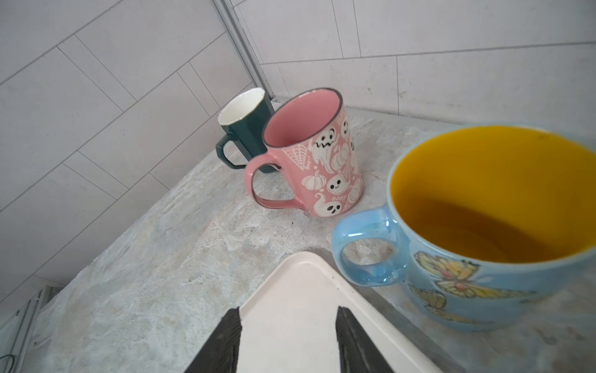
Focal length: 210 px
<question>Moving at the same steady speed straight from the camera, which could the gripper reach first, the blue mug seen at (x=467, y=277) or the pink mug seen at (x=325, y=162)?</question>
<answer>The blue mug.</answer>
<question>Assuming the blue mug seen at (x=467, y=277) and the pink mug seen at (x=325, y=162) were identical in real size, which would cover more pixels, the pink mug seen at (x=325, y=162) or the blue mug seen at (x=467, y=277)?</question>
<answer>The blue mug.</answer>
<question>As a shutter curtain closes across the frame starting from the left, which is hidden last, the blue mug seen at (x=467, y=277) or the pink mug seen at (x=325, y=162)?</question>
<answer>The blue mug.</answer>
<question>Scrolling through this picture from its upper end, which of the pink mug seen at (x=325, y=162) or the blue mug seen at (x=467, y=277) do you come across first?</question>
<answer>The pink mug.</answer>
<question>If a detector's box slid from the pink mug seen at (x=325, y=162) onto the blue mug seen at (x=467, y=277) by mistake, did it slide left or right?</question>
<answer>Right.</answer>
